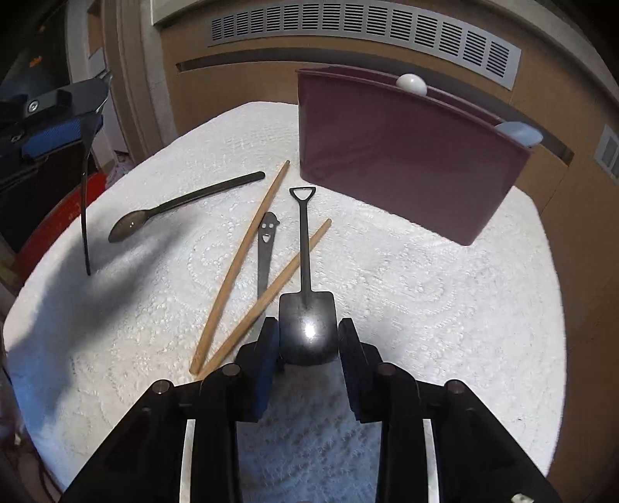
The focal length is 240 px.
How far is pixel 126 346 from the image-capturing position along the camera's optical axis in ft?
0.367

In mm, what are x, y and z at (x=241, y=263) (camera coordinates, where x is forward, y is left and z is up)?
(154, 44, 0)

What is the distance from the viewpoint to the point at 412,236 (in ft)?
0.578

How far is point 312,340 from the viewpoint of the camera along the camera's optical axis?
12.0cm

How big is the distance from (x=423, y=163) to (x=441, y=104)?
0.047 m

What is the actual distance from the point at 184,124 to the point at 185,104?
0.071 meters

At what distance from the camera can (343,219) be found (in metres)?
0.184

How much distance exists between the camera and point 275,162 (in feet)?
0.765

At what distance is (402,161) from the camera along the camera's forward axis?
152 mm

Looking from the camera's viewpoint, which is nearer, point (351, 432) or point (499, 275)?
point (351, 432)

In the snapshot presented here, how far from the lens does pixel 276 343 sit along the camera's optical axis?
109 mm

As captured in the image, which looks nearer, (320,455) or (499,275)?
(320,455)

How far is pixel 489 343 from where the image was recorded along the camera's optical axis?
12.1cm

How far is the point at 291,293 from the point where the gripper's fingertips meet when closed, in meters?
0.023

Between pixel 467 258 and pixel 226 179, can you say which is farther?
pixel 226 179

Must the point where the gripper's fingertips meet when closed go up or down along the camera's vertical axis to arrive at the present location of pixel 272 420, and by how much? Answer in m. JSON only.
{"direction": "down", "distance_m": 0.041}

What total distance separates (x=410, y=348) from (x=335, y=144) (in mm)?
154

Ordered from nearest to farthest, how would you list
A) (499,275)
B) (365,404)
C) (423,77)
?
(365,404), (499,275), (423,77)

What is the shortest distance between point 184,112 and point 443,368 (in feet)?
2.483

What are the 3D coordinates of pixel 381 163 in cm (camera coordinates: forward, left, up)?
(16.3, -5.5, 7.5)

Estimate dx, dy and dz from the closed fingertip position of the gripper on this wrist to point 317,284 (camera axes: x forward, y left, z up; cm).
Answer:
(1.9, -0.5, 2.3)

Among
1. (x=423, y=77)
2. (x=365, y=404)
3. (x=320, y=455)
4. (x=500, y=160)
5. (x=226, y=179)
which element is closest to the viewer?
(x=365, y=404)

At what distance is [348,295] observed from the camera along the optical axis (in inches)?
5.66

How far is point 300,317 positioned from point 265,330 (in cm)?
2.4

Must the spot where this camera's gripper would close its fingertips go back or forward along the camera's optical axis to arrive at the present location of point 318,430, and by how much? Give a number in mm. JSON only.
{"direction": "back", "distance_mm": 33}

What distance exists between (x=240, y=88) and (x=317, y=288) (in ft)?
1.591

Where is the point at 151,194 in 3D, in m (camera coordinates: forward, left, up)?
(0.203, 0.164, 0.072)
